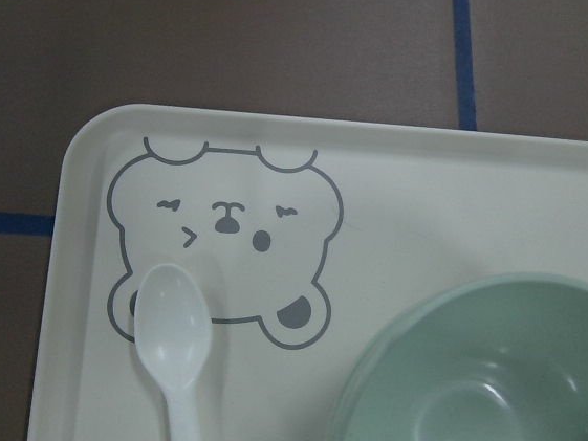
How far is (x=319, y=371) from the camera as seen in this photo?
0.221 m

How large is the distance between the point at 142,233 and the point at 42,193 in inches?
1.94

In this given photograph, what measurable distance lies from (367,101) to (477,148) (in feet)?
0.202

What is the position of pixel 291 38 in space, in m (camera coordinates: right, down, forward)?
(-0.001, -0.095, 0.255)

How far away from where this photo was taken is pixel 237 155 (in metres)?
0.237

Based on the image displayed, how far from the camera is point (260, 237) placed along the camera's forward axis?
0.230m

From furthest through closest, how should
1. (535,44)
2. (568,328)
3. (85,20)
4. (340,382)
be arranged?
1. (535,44)
2. (85,20)
3. (340,382)
4. (568,328)

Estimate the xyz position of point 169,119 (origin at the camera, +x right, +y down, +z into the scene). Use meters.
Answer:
(-0.060, -0.048, 0.234)

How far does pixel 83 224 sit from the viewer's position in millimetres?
220

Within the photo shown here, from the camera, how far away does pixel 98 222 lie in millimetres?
222

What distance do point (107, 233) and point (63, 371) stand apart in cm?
6.2

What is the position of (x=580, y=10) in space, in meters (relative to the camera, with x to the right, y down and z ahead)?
(0.164, -0.121, 0.280)

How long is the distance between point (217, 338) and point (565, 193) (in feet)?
0.629

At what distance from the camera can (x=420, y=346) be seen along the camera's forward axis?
0.196 metres

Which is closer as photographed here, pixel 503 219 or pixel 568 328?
pixel 568 328

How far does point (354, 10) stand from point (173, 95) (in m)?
0.107

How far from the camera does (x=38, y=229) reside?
0.725 ft

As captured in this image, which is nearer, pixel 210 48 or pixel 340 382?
pixel 340 382

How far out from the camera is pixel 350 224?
23.7 centimetres

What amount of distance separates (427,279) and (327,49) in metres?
0.128

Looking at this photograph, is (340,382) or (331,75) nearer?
(340,382)

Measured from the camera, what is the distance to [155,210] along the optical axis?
22.7 cm

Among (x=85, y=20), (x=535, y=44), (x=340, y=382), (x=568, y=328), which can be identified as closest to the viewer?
(x=568, y=328)
